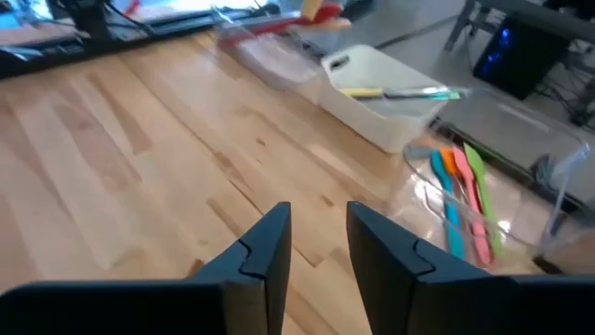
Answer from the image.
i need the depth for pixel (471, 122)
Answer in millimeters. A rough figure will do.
Approx. 516 millimeters.

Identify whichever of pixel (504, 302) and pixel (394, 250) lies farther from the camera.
Pixel (394, 250).

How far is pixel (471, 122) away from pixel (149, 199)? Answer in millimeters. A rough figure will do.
Approx. 518 millimeters.

